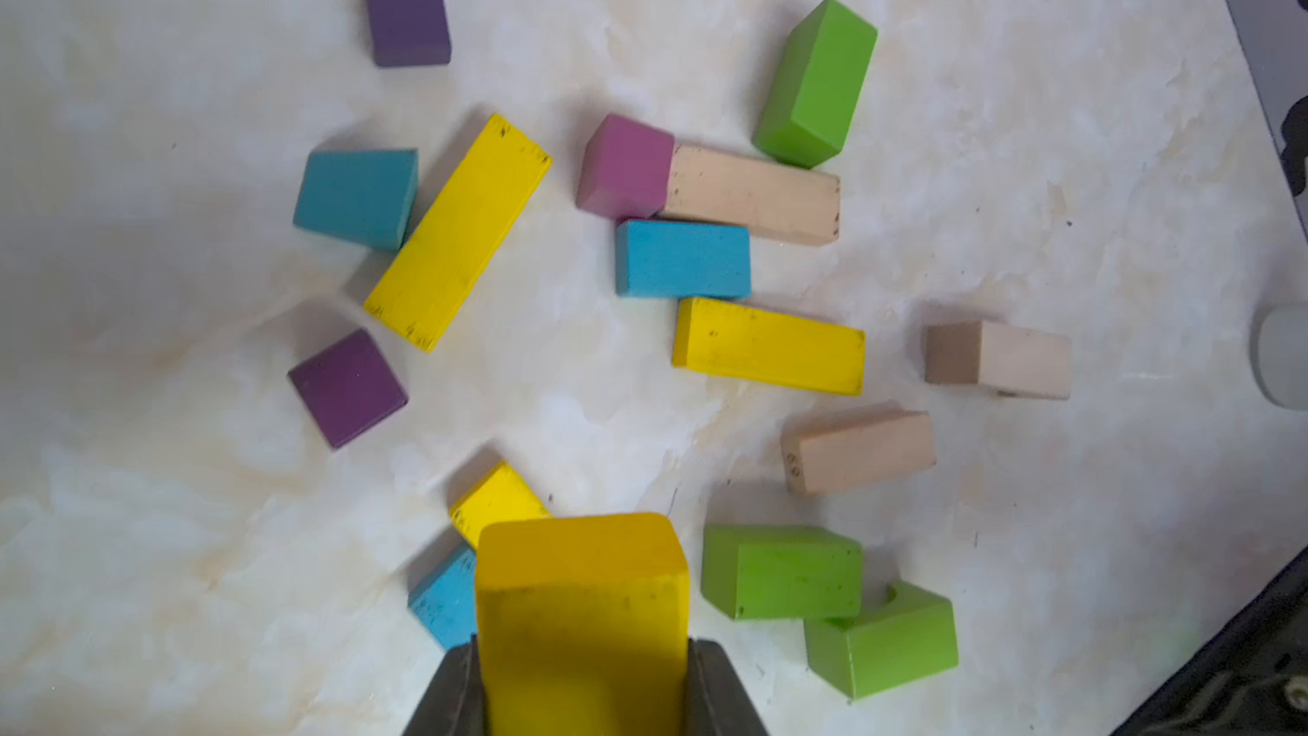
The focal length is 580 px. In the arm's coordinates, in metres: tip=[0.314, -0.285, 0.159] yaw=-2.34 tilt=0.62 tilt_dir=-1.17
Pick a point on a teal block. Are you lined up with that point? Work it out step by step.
Teal block: at (359, 199)
Where the gripper would land, going straight down: (575, 682)
Error right in the image ≈ -0.046 m
Error up in the image ≈ 0.112 m
Image right, in the arm's axes = (cos(yaw), sin(yaw)) = (cos(-2.34), sin(-2.34)) = (-0.696, -0.718)
Image up, in the arm's axes = (-sin(yaw), cos(yaw)) = (0.718, -0.696)
Move = error right * image right + error up * image up = -0.046 * (-0.696, -0.718) + 0.112 * (0.718, -0.696) = (0.112, -0.045) m
New position = tip + move = (0.314, -0.285) + (0.112, -0.045) = (0.426, -0.330) m
Distance to move = sqrt(0.112^2 + (-0.045)^2) = 0.121 m
Lined up (within 0.02 m)? 0.121 >= 0.02, so no
